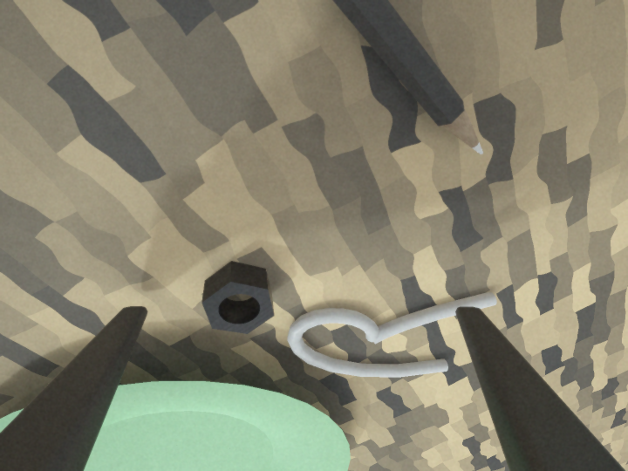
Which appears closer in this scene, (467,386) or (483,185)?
(483,185)

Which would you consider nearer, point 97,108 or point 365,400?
point 97,108

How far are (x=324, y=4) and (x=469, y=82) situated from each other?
42 mm

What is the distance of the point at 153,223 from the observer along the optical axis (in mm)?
93

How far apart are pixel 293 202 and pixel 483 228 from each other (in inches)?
2.61

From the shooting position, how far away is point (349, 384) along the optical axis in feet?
0.493

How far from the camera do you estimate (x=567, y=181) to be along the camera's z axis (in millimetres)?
111

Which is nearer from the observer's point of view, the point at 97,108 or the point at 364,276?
the point at 97,108

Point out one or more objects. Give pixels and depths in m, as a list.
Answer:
- nut (238, 310): 0.109 m

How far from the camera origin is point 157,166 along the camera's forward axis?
0.084 meters

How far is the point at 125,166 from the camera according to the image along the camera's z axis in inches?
3.27

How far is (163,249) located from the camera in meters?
0.097

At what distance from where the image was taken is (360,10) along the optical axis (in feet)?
0.222

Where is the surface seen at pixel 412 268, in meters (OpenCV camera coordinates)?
(0.035, 0.011, 0.119)

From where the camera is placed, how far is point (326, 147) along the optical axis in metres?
0.090

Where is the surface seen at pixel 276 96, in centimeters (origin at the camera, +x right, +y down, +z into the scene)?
(-0.9, -3.3, 8.1)

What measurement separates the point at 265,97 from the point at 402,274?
2.93 inches

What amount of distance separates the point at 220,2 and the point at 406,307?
111 mm
